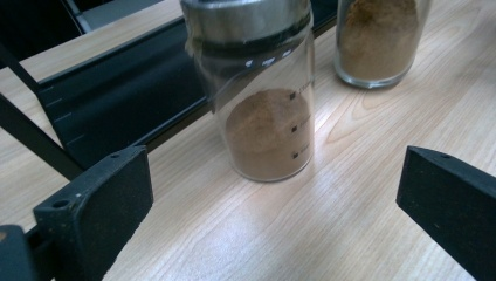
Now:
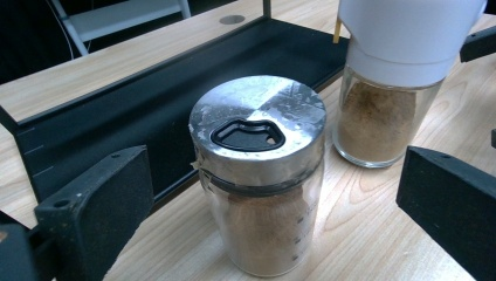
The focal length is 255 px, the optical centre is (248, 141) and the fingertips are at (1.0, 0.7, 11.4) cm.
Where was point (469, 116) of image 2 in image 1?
[481, 36]
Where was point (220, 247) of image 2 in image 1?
[226, 163]
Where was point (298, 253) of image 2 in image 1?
[298, 149]
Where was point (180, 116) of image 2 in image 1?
[185, 64]
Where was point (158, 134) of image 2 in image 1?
[166, 79]
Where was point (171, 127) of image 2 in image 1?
[177, 72]
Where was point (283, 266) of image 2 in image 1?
[284, 166]
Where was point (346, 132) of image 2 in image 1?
[346, 51]
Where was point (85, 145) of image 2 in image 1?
[99, 95]
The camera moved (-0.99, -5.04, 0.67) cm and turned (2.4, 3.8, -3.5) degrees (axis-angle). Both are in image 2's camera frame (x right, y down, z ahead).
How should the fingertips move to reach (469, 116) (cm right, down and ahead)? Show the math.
Match in image 1: (481, 36)
Lens distortion: small
Without the rotation = (481, 36) rotated by (-2.4, -3.8, 3.5) degrees = (454, 67)
Parallax in y = 67 - 116 = -49 px
Pixels from centre = 67 - 141 = -74 px
Depth = (focal length × move down - pixels from centre × move ahead) / parallax = (255 × (-5.04) - (-74) × 0.67) / (-49) = (-1285.2 - (-49.58)) / (-49) = -1235.62 / (-49) = 25.2 cm
Right of the camera ≈ 22.1 cm
Down from the camera ≈ -2.5 cm
From the fingertips = (right, down, depth) - fingertips = (22.1, -2.5, 25.2) - (1.0, 0.7, 11.4) = (21.1, -3.2, 13.8) cm
Is that point where the fingertips would close? no
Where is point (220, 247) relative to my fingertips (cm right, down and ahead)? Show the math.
Match in image 1: (226, 163)
Lens distortion: small
Without the rotation = (226, 163) rotated by (-2.4, -3.8, 3.5) degrees = (207, 172)
Parallax in y = 172 - 247 = -75 px
Pixels from centre = 172 - 141 = 31 px
Depth = (focal length × move down - pixels from centre × move ahead) / parallax = (255 × (-5.04) - 31 × 0.67) / (-75) = (-1285.2 - 20.77) / (-75) = -1305.97 / (-75) = 17.4 cm
Right of the camera = (x - centre x) × depth / focal length = (220 - 248) × 17.4 / 255 = -1.9 cm
Down from the camera = (y - centre y) × depth / focal length = (247 - 141) × 17.4 / 255 = 7.2 cm
From the fingertips = (right, down, depth) - fingertips = (-1.9, 7.2, 17.4) - (1.0, 0.7, 11.4) = (-2.9, 6.5, 6.0) cm
Is that point where the fingertips would close? no
